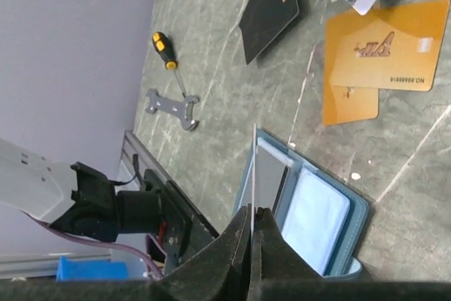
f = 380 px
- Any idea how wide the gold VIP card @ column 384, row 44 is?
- 5.4cm
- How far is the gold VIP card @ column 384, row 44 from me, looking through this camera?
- 25.2cm
